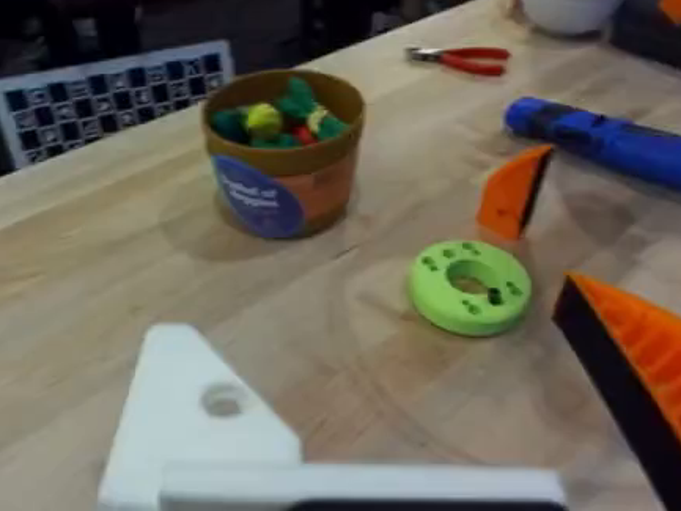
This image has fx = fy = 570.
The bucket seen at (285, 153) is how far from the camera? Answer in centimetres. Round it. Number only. 43
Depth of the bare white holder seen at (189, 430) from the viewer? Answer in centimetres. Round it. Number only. 13
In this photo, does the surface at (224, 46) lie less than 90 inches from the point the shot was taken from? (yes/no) yes
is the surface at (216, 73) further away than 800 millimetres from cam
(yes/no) yes
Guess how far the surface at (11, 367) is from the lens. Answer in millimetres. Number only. 394
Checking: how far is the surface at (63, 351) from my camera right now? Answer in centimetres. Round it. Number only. 41
